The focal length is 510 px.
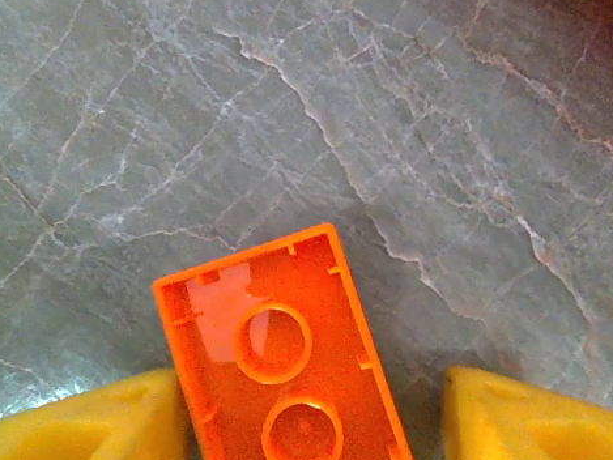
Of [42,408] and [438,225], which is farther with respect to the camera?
[438,225]

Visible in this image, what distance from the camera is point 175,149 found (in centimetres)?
10.1

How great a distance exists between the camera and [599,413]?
0.073 metres

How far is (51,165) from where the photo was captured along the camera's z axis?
0.334 feet

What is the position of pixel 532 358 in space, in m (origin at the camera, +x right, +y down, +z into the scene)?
(0.042, 0.024, 0.096)

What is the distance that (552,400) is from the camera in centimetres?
7.7

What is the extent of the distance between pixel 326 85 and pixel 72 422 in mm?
72

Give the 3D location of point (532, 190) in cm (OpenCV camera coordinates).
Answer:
(4.4, -0.8, 9.8)

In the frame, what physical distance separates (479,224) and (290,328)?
1.61 inches

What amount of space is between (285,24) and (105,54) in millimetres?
37

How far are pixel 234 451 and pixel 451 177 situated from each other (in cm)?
6.4

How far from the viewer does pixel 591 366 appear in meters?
0.096

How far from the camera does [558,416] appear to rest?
7.2cm

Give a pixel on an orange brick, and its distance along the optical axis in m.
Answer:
(284, 374), 0.091 m

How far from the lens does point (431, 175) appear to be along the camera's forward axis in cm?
9.9

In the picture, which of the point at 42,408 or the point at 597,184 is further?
the point at 597,184

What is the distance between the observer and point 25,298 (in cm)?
10.0
